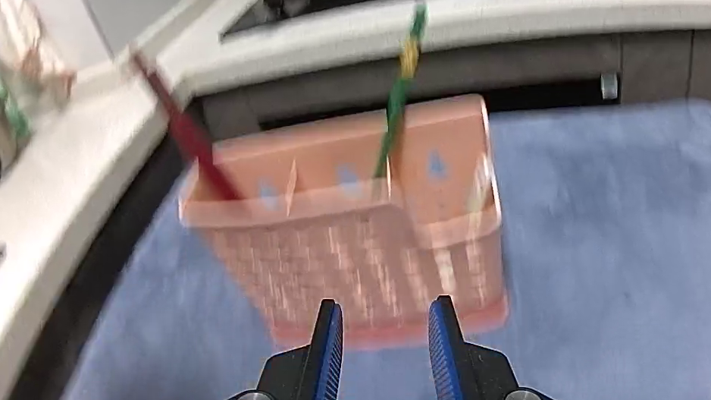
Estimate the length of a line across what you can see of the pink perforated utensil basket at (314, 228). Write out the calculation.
True size ≈ 17.5 cm
Edge pixels: (217, 255), (499, 208)
Size in the image = √((499 - 217)² + (255 - 208)²) = 286 px
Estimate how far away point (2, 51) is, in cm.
63.2
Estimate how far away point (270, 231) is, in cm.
26.0
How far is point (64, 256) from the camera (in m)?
0.451
